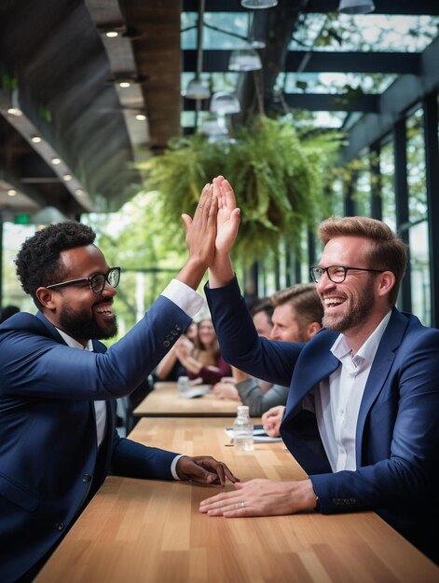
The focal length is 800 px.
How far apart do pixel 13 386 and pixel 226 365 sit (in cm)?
467

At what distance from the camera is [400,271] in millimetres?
2521

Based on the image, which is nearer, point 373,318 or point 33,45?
point 373,318

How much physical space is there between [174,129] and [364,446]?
22.6 ft

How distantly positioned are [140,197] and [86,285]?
5.12 meters

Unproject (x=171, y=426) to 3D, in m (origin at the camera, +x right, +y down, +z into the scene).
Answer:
(-0.24, 0.67, 3.99)

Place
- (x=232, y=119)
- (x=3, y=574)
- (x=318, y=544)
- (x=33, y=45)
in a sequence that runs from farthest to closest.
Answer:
(x=232, y=119) → (x=33, y=45) → (x=3, y=574) → (x=318, y=544)

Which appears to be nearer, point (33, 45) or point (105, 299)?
point (105, 299)

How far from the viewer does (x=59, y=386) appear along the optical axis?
7.08 ft

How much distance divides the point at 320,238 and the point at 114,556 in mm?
1270

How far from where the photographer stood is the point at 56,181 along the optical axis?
11.7m

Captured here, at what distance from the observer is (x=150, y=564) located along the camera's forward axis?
1.64 metres

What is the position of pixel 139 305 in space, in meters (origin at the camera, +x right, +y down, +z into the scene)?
(-1.64, 0.28, 16.36)

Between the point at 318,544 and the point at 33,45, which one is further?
the point at 33,45

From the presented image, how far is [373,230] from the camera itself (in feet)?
8.06

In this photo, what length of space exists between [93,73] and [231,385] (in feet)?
13.4

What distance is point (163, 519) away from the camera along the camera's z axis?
6.57 ft

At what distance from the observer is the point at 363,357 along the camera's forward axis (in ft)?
7.95

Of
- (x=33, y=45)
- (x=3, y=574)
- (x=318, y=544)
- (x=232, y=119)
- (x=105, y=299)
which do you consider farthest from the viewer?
(x=232, y=119)

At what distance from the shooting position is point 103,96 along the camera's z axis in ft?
29.8

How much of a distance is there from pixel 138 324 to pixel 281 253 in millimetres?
4897

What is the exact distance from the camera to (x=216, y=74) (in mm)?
8320

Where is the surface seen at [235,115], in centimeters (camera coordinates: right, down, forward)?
(16, -180, 820)
